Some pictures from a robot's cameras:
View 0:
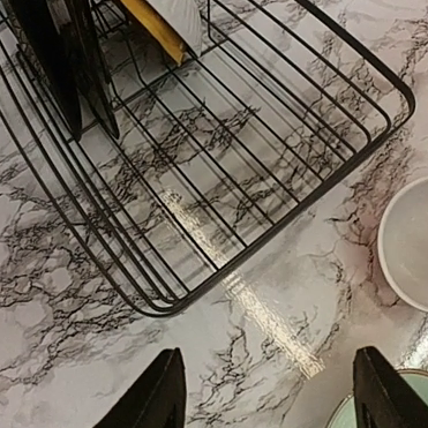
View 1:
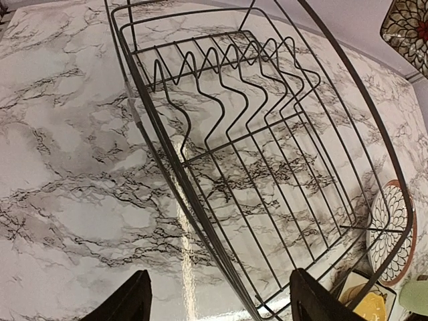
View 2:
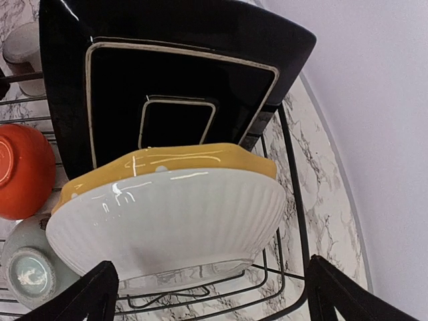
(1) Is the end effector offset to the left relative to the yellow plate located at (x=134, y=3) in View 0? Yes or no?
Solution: no
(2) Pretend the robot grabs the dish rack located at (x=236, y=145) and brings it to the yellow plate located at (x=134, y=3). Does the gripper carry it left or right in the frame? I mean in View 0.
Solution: left
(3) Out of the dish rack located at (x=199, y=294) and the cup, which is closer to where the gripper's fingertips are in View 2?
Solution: the cup
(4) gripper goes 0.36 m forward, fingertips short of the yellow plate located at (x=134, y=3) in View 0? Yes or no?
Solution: no
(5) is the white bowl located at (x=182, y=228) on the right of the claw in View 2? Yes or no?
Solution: no
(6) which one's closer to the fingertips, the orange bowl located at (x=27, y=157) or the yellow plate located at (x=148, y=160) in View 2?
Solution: the yellow plate
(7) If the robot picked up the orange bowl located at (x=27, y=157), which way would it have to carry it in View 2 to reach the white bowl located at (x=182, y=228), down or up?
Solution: down
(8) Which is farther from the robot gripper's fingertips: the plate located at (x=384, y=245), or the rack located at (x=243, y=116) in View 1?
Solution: the plate
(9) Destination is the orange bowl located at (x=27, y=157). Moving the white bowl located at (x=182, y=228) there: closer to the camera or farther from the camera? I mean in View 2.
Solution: farther
